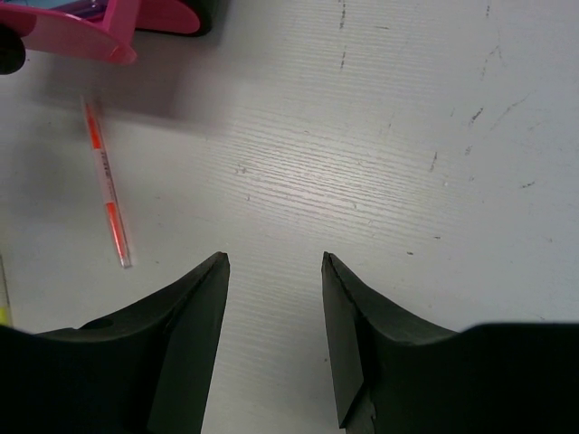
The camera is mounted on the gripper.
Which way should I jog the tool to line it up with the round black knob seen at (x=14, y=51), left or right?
left
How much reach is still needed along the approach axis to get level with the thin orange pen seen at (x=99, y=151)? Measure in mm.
~155 mm
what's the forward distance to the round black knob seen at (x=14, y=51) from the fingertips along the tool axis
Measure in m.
~0.13 m
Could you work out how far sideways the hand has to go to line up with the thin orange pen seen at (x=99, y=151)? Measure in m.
left by 0.16 m
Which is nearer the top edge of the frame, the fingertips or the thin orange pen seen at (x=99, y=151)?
the thin orange pen seen at (x=99, y=151)
